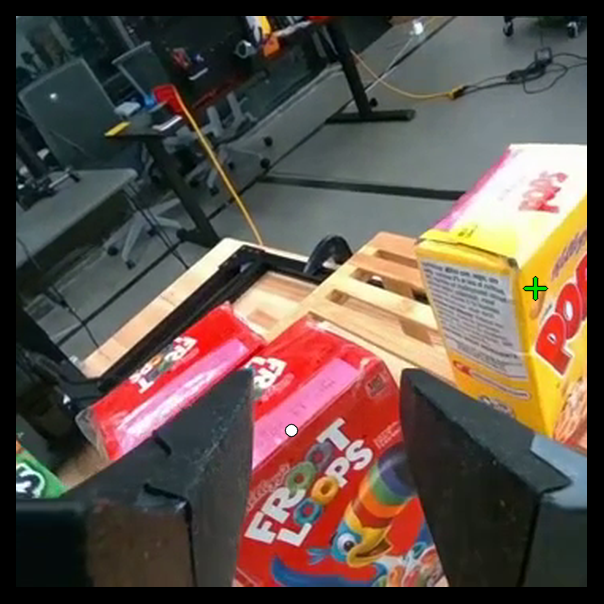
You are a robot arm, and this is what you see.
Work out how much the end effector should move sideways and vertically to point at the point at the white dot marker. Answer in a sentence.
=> Move 9 millimeters to the left and 32 millimeters down to align with the point at the white dot marker.
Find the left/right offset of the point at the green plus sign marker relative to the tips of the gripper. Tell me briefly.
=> Best guess: 73 millimeters to the right.
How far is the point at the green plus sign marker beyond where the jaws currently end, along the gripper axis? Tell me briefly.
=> Something like 65 millimeters.
